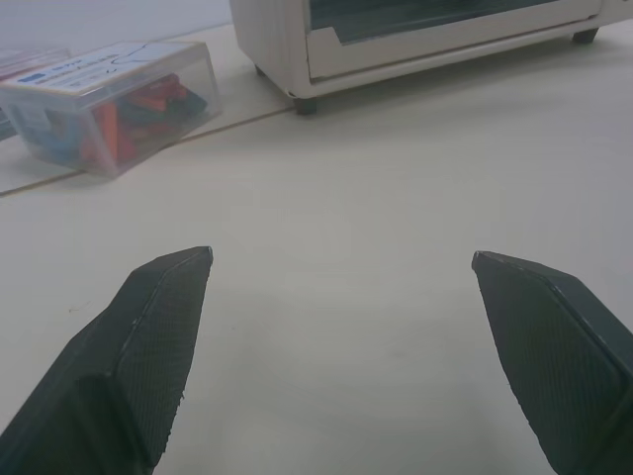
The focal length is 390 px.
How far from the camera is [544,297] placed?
0.238 feet

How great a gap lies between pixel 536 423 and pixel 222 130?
10.75 inches

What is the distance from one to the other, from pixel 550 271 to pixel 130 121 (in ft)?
0.834

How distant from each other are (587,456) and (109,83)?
0.274 m

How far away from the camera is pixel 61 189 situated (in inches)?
9.79

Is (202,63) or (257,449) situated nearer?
(257,449)

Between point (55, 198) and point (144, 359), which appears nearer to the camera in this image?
point (144, 359)

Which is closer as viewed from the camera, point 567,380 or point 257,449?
point 567,380

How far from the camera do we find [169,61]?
26.3 cm

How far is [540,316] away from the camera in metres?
0.073

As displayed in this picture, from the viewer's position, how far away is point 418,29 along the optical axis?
265 millimetres

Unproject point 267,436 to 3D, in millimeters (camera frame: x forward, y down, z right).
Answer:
(102, 52, -13)

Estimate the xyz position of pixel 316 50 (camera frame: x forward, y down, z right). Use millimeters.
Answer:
(251, -122, 0)

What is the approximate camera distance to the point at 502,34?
0.283 metres

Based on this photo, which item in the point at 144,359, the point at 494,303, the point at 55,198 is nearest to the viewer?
the point at 144,359

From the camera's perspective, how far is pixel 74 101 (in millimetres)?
222

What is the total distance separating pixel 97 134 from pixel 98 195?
3.7cm

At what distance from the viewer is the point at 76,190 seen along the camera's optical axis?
9.67 inches

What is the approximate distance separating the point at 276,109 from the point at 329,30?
0.080 m

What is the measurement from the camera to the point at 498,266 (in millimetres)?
90

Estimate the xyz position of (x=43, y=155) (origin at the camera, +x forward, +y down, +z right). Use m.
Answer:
(0.275, -0.060, -0.195)

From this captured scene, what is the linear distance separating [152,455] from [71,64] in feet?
0.985

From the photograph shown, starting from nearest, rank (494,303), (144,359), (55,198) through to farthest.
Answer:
(144,359) < (494,303) < (55,198)
